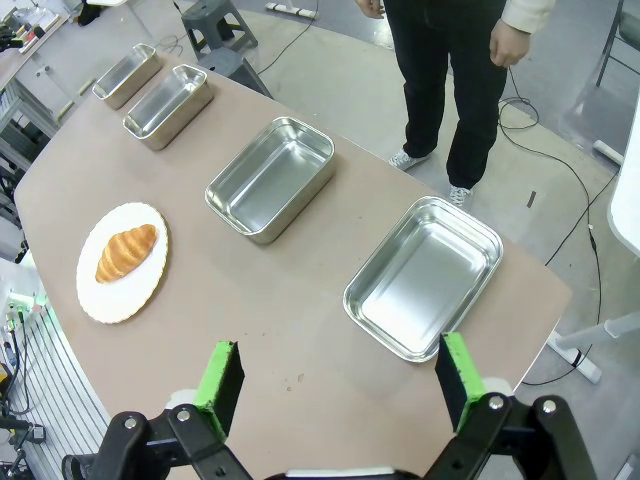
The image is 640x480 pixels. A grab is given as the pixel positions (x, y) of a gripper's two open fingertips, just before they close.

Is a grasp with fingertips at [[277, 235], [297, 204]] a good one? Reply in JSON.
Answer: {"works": false, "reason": "too_narrow"}

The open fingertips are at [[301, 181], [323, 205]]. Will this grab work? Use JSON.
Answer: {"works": true}

